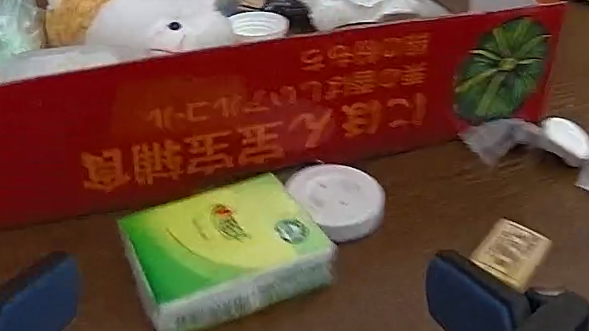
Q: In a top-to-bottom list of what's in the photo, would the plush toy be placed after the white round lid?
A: no
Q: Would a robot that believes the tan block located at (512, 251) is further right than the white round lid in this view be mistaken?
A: no
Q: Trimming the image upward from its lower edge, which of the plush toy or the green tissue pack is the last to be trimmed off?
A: the plush toy
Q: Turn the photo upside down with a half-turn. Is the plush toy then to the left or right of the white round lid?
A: right
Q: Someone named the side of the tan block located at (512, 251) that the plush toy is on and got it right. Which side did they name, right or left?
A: left
